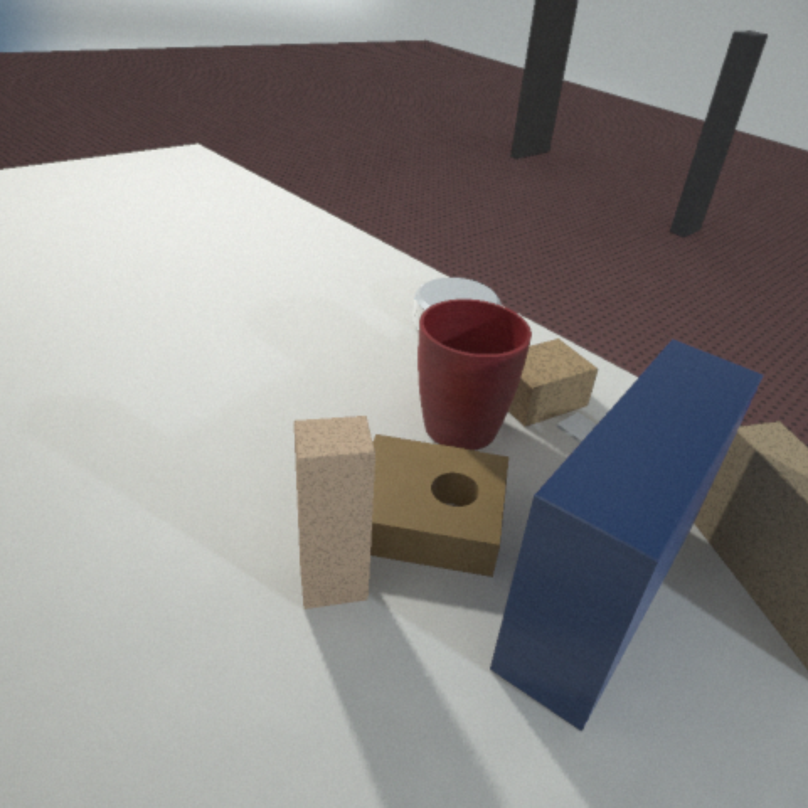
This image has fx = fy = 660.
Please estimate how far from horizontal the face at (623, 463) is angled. about 0 deg
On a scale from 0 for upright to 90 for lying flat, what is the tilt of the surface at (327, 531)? about 0 deg
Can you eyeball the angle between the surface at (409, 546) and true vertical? about 0 deg
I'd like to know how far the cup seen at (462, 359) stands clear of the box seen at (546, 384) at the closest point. about 0.01 meters
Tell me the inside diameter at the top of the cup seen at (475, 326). about 0.08 meters
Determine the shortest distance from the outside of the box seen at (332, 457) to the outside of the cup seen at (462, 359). about 0.12 meters
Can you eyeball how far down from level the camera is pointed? about 37 deg
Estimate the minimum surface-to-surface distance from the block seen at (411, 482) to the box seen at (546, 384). about 0.08 meters
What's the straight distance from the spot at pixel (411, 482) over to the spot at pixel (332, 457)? about 0.12 meters
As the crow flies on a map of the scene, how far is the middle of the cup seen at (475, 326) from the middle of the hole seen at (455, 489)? about 0.10 meters
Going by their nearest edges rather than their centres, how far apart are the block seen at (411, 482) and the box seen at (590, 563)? about 0.03 meters
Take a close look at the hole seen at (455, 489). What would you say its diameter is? about 0.03 meters
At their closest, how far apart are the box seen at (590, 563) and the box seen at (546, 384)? about 0.09 meters
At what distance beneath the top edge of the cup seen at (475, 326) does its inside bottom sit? about 0.09 meters
